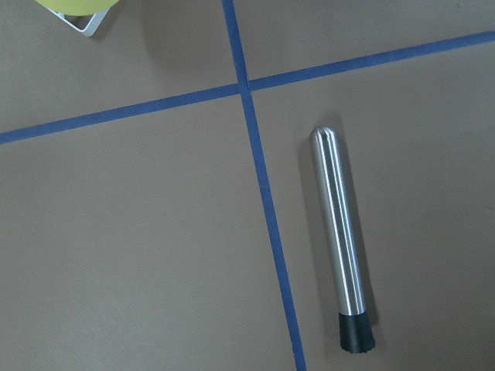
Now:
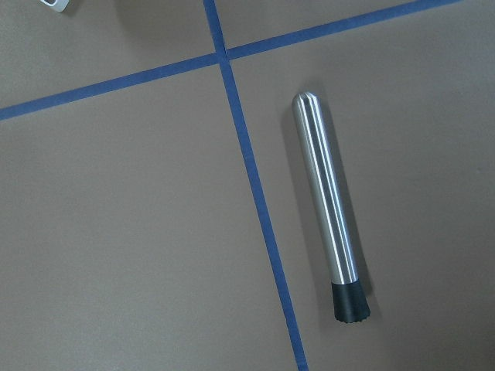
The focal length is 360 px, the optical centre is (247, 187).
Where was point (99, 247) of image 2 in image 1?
[115, 265]
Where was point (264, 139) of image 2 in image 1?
[281, 169]
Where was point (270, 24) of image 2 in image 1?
[292, 58]
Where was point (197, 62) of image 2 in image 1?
[219, 91]
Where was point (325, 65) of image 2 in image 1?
[344, 100]
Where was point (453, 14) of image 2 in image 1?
[473, 56]
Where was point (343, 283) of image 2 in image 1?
[350, 314]
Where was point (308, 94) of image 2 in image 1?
[326, 130]
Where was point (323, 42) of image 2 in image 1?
[343, 78]
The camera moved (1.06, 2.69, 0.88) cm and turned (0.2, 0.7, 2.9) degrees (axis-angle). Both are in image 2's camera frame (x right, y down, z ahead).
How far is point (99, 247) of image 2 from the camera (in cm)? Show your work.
In image 1: (115, 265)
Lens distortion: small
Without the rotation = (115, 265) rotated by (-0.2, -0.7, -2.9) degrees = (114, 273)
Parallax in y = 273 − 247 = 26 px
Pixels from centre = 273 − 187 = 86 px
Depth = (focal length × move down − pixels from centre × move ahead) ÷ parallax = (360 × 2.69 − 86 × 0.88) ÷ 26 = (968.4 − 75.68) ÷ 26 = 892.72 ÷ 26 = 34.3 cm
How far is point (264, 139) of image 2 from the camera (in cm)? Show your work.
In image 1: (281, 169)
Lens distortion: small
Without the rotation = (281, 169) rotated by (-0.2, -0.7, -2.9) degrees = (276, 169)
Parallax in y = 169 − 139 = 30 px
Pixels from centre = 169 − 187 = -18 px
Depth = (focal length × move down − pixels from centre × move ahead) ÷ parallax = (360 × 2.69 − (-18) × 0.88) ÷ 30 = (968.4 − (-15.84)) ÷ 30 = 984.24 ÷ 30 = 32.8 cm
